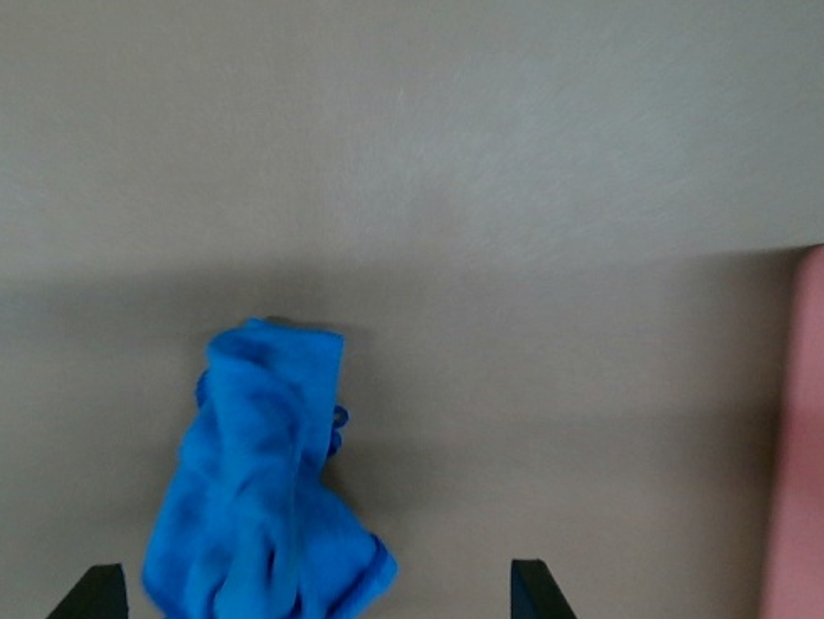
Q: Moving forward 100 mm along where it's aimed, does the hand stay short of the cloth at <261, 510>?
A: no
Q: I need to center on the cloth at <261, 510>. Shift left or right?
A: The answer is left.
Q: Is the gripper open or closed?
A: The gripper is open, with its two dark fingers spread apart.
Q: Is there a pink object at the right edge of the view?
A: Yes, part of a smooth pink object is visible at the right edge.
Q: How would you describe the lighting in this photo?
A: Dim, with soft shadows
